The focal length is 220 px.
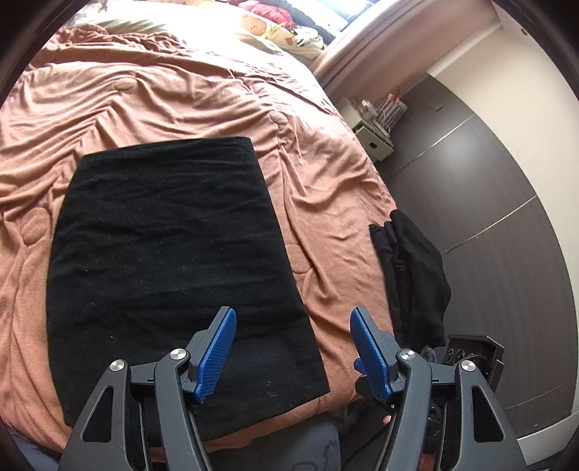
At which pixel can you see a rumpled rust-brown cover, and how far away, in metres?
[188, 90], 0.345 metres

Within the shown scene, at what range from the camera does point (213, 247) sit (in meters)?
0.183

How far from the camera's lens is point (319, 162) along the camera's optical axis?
0.510 metres

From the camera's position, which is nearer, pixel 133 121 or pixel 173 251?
pixel 173 251

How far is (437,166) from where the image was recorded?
116.2 cm

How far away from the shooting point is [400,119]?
1.349 meters

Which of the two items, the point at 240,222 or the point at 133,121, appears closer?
the point at 240,222

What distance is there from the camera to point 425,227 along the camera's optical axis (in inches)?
48.70

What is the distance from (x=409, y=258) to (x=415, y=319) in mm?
126

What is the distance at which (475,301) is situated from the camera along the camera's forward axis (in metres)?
0.951

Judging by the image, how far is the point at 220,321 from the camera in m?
0.098

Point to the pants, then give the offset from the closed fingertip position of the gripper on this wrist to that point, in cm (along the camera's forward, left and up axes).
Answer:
(174, 261), offset (3.3, 9.4, 2.6)

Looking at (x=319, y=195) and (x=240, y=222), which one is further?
(x=319, y=195)

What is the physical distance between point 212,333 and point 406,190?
5.144 feet

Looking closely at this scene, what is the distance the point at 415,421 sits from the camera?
4.2 centimetres

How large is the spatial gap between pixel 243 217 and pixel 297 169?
291 millimetres

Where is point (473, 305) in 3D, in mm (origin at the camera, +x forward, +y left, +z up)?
(959, -1074, -321)

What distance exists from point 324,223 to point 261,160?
0.553 feet

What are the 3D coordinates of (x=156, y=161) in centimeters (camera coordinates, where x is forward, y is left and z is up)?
(18.8, 14.0, 9.3)
